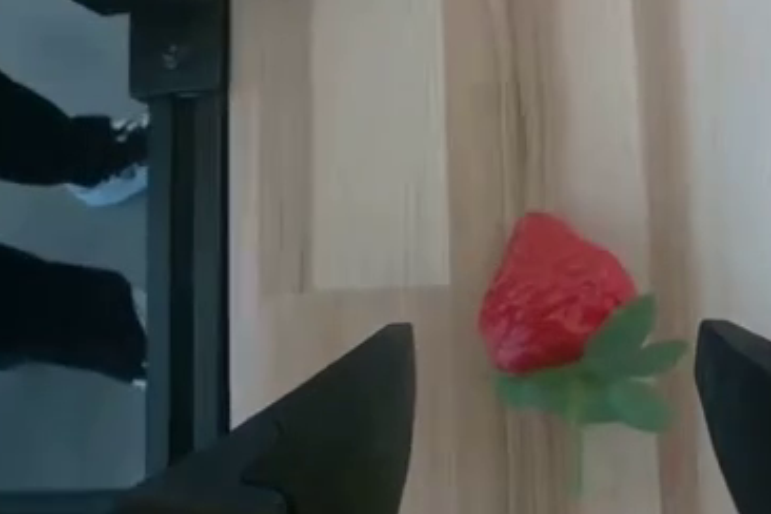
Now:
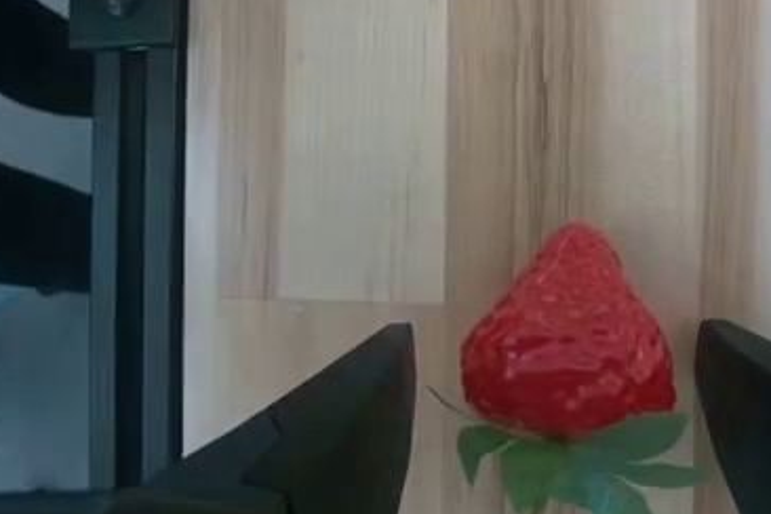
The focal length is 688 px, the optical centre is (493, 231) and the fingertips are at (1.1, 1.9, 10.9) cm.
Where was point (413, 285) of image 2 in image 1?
[425, 271]
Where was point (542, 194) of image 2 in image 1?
[525, 195]
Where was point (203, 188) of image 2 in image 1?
[245, 207]
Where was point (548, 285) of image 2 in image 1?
[534, 265]
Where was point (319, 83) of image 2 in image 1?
[341, 117]
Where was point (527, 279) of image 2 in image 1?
[517, 261]
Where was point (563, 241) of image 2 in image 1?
[542, 230]
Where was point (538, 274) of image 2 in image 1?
[525, 258]
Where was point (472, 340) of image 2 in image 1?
[478, 310]
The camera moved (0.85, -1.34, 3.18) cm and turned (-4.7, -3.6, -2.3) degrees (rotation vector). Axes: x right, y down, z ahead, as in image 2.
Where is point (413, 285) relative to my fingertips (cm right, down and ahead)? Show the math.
In image 1: (425, 271)
Lens distortion: small
With the camera's turn undone = (425, 271) rotated by (4.7, 3.6, 2.3) degrees = (468, 213)
Parallax in y = 213 - 285 = -72 px
Pixels from centre = 213 - 231 = -18 px
Depth = (focal length * move down - pixels from centre * move ahead) / parallax = (688 * (-1.34) - (-18) * 3.18) / (-72) = (-921.92 - (-57.24)) / (-72) = -864.68 / (-72) = 12.0 cm
Right of the camera = (x - centre x) * depth / focal length = (413 - 493) * 12.0 / 688 = -1.4 cm
Down from the camera = (y - centre y) * depth / focal length = (285 - 231) * 12.0 / 688 = 0.9 cm
From the fingertips = (right, down, depth) - fingertips = (-1.4, 0.9, 12.0) - (1.1, 1.9, 10.9) = (-2.5, -1.0, 1.1) cm
Would the fingertips close on that exact spot? maybe
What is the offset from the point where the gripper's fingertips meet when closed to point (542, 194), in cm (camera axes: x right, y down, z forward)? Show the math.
In image 1: (525, 195)
Lens distortion: small
With the camera's turn undone = (525, 195) rotated by (4.7, 3.6, 2.3) degrees = (572, 140)
Parallax in y = 140 - 194 = -54 px
Pixels from centre = 140 - 231 = -91 px
Depth = (focal length * move down - pixels from centre * move ahead) / parallax = (688 * (-1.34) - (-91) * 3.18) / (-54) = (-921.92 - (-289.38)) / (-54) = -632.54 / (-54) = 11.7 cm
Right of the camera = (x - centre x) * depth / focal length = (542 - 493) * 11.7 / 688 = 0.8 cm
Down from the camera = (y - centre y) * depth / focal length = (194 - 231) * 11.7 / 688 = -0.6 cm
From the fingertips = (right, down, depth) - fingertips = (0.8, -0.6, 11.7) - (1.1, 1.9, 10.9) = (-0.3, -2.5, 0.8) cm
Would the fingertips close on that exact spot? no
